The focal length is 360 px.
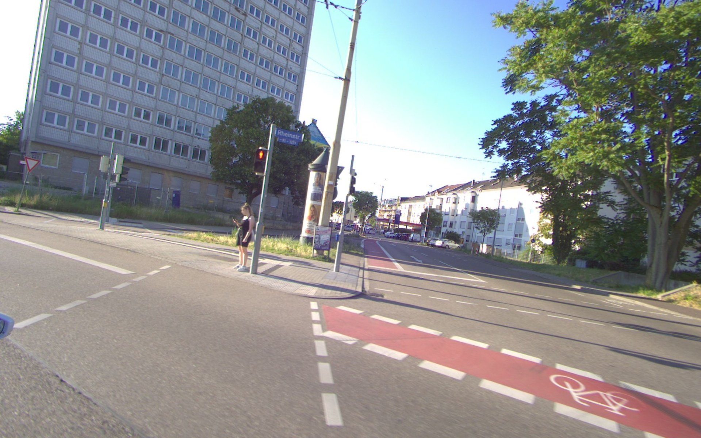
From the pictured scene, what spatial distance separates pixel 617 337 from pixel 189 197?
43.4 meters

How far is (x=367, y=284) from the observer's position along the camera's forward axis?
981 centimetres

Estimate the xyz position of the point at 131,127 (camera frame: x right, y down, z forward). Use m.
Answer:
(-23.05, -10.16, 37.62)

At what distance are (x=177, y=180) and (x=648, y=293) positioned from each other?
42701mm

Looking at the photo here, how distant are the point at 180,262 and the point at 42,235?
5348mm

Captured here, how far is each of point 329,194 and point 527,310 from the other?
25.5ft

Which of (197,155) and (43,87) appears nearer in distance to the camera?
(43,87)

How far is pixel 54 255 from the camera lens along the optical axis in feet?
25.9

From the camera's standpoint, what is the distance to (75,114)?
1349 inches

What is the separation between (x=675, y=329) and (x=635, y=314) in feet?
6.01

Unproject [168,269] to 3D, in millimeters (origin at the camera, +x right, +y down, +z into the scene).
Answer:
(-4045, 868, 7936)

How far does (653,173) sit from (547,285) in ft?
23.0

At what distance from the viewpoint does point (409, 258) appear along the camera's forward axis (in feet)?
71.9

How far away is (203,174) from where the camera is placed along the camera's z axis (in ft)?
142

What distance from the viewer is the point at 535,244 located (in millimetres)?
52676

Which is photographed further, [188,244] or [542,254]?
[542,254]

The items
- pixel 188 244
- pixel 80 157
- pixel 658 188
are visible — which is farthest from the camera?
pixel 80 157

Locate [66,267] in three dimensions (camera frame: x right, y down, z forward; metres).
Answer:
(-5.48, 0.72, 6.92)

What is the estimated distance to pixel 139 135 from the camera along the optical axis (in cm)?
3839

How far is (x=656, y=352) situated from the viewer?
6.31 metres

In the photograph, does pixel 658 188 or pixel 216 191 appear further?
pixel 216 191

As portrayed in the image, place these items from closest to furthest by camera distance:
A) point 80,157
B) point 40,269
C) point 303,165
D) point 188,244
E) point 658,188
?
point 40,269
point 188,244
point 658,188
point 303,165
point 80,157

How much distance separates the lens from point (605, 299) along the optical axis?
13596mm
